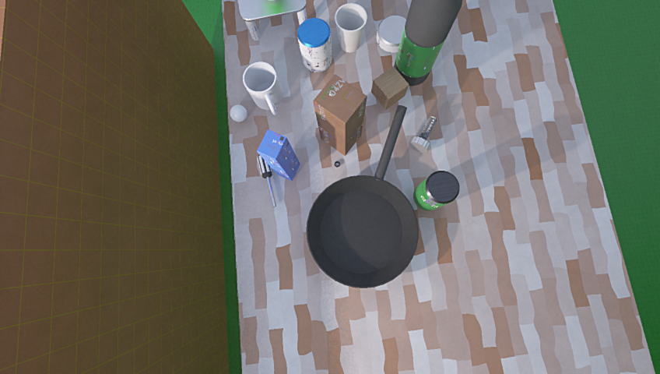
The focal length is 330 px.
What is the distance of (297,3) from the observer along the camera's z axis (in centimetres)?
76.1

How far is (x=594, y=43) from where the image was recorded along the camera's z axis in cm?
154.8

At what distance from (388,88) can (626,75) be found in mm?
1484

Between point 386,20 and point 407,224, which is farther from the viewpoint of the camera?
point 386,20

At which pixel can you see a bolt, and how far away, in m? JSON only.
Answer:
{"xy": [424, 135], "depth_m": 0.747}

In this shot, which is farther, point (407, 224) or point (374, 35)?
point (374, 35)

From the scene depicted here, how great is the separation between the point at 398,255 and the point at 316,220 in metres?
0.196

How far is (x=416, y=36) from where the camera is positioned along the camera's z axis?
632mm

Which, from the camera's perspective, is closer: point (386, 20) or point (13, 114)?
point (13, 114)

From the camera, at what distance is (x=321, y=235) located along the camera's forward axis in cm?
74.3

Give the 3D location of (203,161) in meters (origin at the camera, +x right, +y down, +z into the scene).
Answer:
(-0.516, -0.103, 1.338)

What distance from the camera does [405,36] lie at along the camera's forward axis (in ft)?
2.193

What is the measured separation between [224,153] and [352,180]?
0.970 m

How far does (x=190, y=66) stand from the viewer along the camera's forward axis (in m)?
1.317

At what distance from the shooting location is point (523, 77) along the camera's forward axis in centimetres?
79.7

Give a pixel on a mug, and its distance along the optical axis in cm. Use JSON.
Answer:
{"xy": [261, 82], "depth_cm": 81.3}

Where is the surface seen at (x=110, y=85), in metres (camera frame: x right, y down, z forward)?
(-0.545, -0.253, 0.815)

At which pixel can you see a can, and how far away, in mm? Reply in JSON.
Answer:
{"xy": [437, 190], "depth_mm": 632}

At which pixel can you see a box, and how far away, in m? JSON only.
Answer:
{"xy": [279, 154], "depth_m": 0.594}

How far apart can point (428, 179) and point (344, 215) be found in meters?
0.209

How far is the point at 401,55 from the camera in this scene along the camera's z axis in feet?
2.368
